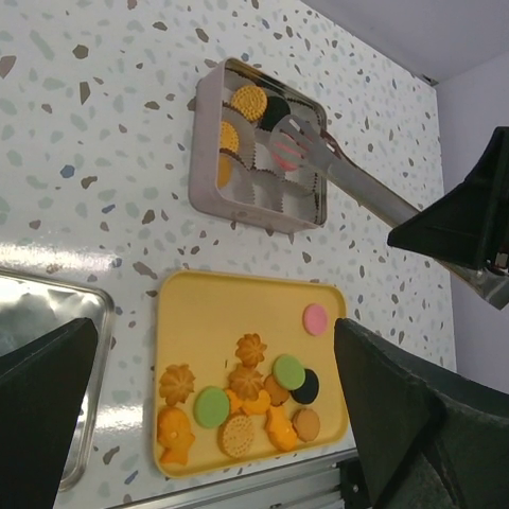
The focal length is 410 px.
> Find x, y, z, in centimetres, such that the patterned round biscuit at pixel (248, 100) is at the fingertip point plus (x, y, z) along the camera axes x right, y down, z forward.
(2.5, -22.6, 37.9)
